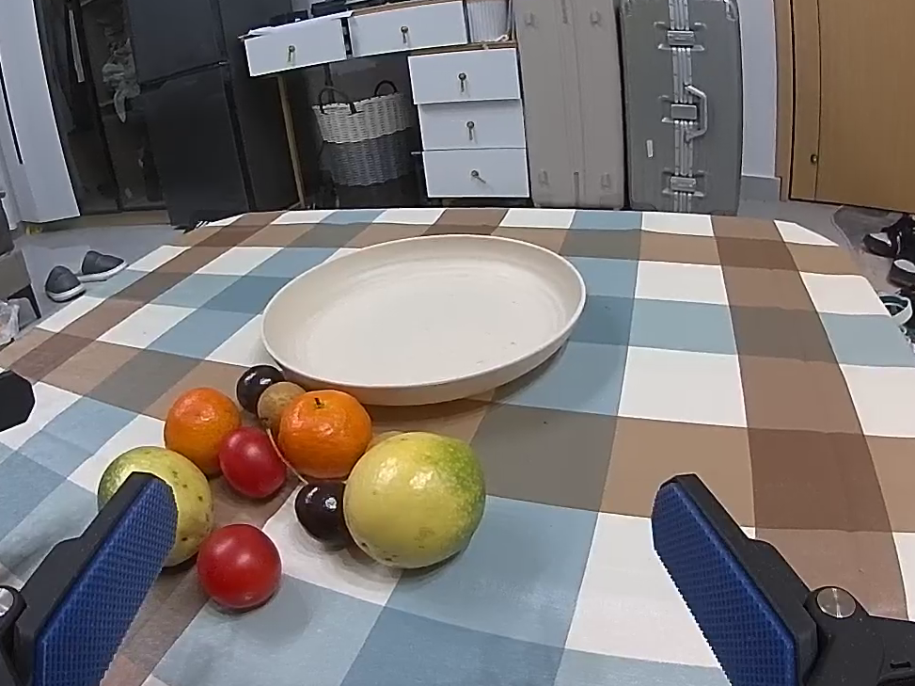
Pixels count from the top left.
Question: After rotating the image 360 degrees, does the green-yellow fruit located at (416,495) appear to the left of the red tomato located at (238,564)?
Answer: No.

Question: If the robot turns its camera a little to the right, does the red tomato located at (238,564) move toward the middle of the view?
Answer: No.

